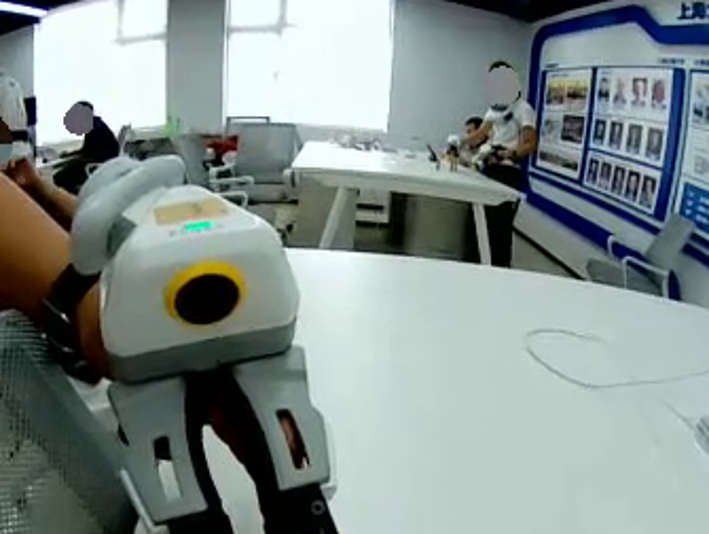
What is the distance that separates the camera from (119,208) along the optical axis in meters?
0.150

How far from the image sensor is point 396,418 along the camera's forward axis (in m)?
0.386

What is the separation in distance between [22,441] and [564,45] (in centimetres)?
471.4

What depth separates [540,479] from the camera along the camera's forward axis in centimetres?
32.5

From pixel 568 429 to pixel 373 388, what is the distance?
0.207 m

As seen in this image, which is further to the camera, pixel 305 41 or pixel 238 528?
pixel 305 41

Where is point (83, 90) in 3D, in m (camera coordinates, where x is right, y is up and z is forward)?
(-2.877, 2.213, 4.135)

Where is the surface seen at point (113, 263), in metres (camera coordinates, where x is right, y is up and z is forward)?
(-0.084, 0.005, 0.142)

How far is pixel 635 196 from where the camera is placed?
277.0 cm

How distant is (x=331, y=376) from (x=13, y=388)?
30.3 centimetres

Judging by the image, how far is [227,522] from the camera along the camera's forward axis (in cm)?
13.3

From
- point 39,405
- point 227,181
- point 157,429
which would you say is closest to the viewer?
point 157,429

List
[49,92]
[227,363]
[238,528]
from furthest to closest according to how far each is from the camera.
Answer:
[49,92] → [238,528] → [227,363]

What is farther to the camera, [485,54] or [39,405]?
[485,54]

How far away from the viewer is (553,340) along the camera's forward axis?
59.0 cm

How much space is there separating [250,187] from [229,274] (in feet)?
9.867

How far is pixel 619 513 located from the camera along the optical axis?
0.289 meters

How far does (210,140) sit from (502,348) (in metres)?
4.372

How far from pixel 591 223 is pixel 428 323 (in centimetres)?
335.0

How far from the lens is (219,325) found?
157 millimetres

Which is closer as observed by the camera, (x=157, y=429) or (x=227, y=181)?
(x=157, y=429)

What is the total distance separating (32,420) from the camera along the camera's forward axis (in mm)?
208

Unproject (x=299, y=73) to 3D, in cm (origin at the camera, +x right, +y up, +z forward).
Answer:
(-49.4, 204.8, 434.1)
